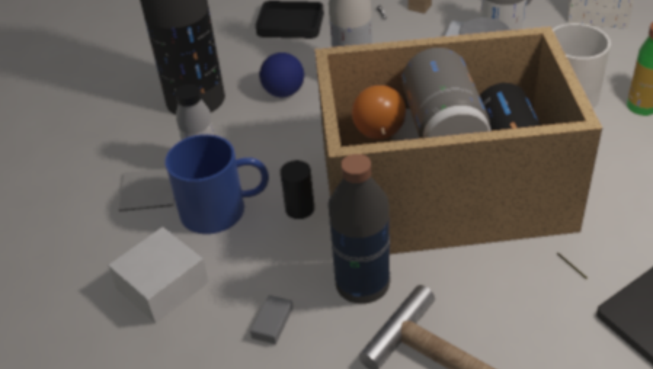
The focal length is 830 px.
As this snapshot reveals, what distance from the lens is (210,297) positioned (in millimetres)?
981

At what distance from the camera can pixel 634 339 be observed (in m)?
0.884

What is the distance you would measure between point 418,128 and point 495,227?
0.513ft

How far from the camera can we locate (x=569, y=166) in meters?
0.929

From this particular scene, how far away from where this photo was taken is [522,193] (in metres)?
0.954

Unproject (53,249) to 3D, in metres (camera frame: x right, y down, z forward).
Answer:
(-0.336, 0.079, 1.052)

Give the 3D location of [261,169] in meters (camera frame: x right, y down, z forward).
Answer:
(-0.080, -0.019, 1.034)

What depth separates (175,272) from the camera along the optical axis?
953 millimetres

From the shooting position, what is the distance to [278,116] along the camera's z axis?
120.7 centimetres

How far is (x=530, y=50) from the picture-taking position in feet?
3.419

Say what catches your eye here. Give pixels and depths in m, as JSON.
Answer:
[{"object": "mug", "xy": [210, 195], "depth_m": 1.006}, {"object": "tray", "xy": [290, 19], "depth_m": 1.381}, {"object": "block", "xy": [271, 320], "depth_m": 0.932}]

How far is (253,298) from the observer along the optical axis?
0.975 metres
